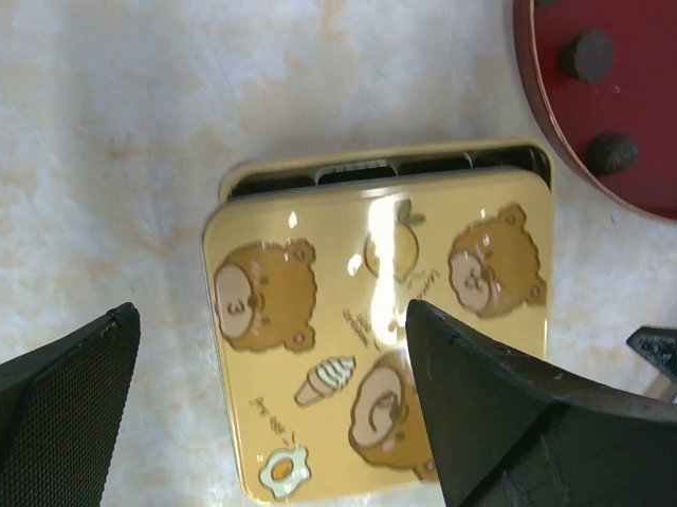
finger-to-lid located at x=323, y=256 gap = 3.3 inches
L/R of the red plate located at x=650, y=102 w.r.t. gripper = Right
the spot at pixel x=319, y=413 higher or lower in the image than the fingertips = Lower
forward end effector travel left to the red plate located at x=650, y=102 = 7.6 inches
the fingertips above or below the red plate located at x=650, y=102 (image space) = Below
